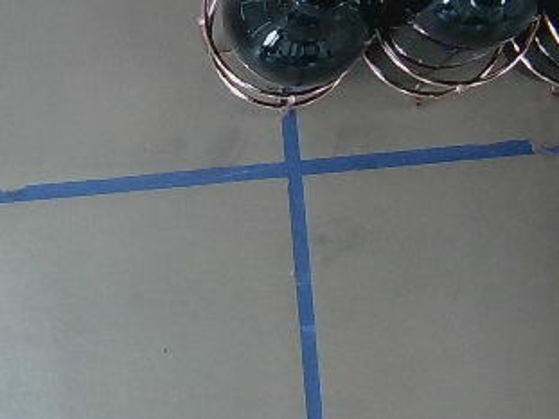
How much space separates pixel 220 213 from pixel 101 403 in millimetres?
144

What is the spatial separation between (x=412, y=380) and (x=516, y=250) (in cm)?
10.6

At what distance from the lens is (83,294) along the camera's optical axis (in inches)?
21.06

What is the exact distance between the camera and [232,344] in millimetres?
539

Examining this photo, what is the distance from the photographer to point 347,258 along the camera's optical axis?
1.776 feet

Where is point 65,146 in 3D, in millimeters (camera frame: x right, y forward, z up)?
(-138, 532, 41)

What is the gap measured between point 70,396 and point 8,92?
20.0 cm

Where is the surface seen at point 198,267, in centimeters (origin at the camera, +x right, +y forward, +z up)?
(-5.2, 53.7, -3.7)

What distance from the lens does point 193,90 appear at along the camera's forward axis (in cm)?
53.5

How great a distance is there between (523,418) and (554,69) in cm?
22.2

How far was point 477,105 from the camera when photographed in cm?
54.3

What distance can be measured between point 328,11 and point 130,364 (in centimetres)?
31.9

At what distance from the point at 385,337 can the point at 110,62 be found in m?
0.250

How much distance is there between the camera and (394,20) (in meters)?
0.413

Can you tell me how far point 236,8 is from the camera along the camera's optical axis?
1.231ft

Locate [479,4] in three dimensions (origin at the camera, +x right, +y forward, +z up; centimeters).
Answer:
(8.7, 36.8, 9.0)

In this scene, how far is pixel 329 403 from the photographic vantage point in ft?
1.780

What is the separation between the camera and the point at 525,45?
42.9 centimetres
